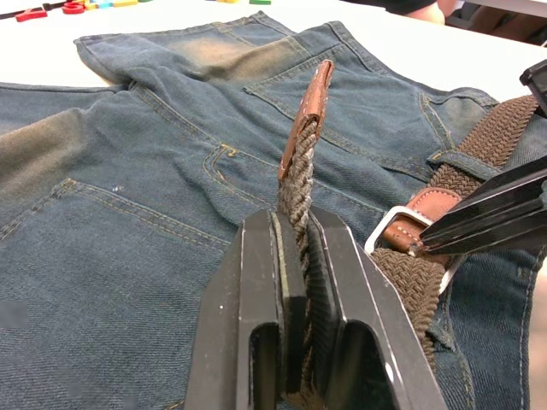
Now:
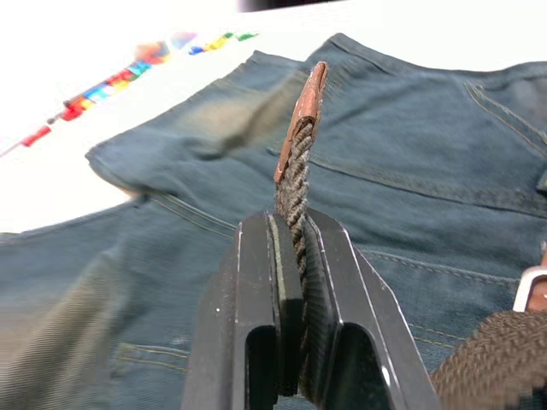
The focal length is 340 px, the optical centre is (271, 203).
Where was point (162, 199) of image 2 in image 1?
[140, 90]
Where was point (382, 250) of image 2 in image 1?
hidden
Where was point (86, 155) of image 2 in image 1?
[75, 41]
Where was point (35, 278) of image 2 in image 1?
out of view
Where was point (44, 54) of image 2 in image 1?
out of view
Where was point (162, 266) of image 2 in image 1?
[122, 136]
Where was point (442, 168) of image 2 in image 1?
[371, 139]
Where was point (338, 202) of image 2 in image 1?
[282, 136]
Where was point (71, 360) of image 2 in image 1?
[21, 173]
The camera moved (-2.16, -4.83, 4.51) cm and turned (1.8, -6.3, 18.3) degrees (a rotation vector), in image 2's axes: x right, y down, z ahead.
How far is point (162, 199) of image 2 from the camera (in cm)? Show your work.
In image 1: (140, 90)
Lens distortion: small
Without the rotation = (140, 90) rotated by (-1.8, 6.3, -18.3) degrees = (156, 144)
Disparity in y = 144 - 199 = -55 px
Pixels from centre = 144 - 203 = -59 px
Depth = (focal length * move down - pixels from centre * move ahead) / disparity = (340 * (-4.83) - (-59) * 4.51) / (-55) = (-1642.2 - (-266.09)) / (-55) = -1376.11 / (-55) = 25.0 cm
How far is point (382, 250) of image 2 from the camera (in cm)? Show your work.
In image 1: hidden, so can't triangulate
Depth by eye: about 18.8 cm
